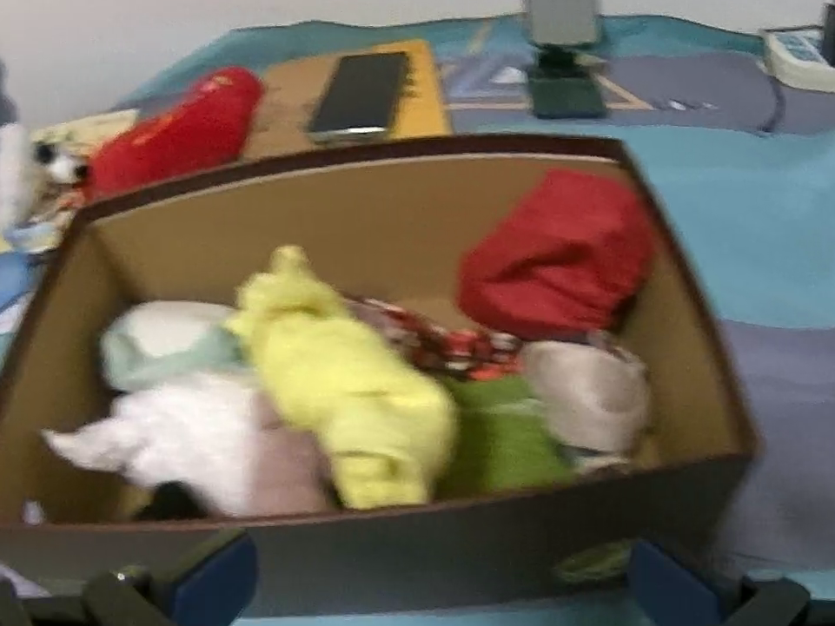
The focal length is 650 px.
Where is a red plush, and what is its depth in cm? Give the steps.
Location: (555, 268)
Edges: (510, 212), (615, 317)
Size in pixels = √((615 − 510)² + (317 − 212)²) = 148 px
Physical size ≈ 7.6 cm
Depth = focal length × physical size ÷ size in pixels = 650 × 7.6 ÷ 148 = 33.4 cm
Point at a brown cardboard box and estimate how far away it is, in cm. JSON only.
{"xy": [386, 221], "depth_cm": 36.9}
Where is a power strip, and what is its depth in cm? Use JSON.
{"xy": [791, 53], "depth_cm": 57.9}
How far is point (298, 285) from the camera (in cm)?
28.1
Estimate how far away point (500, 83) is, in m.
0.600
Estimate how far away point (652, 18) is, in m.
0.625
